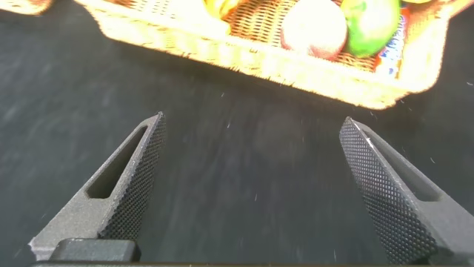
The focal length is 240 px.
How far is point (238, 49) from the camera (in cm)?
25.5
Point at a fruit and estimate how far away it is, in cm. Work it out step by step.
Position in the image: (313, 27)
Endpoints: (285, 18), (346, 34)
Size in the image = sqrt((346 - 285)^2 + (34 - 18)^2) = 63 px
Real size: about 6.6 cm
Distance = focal length * real size / size in the image = 240 * 6.6 / 63 = 25.1 cm
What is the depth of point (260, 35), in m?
0.313
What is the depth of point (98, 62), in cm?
31.4
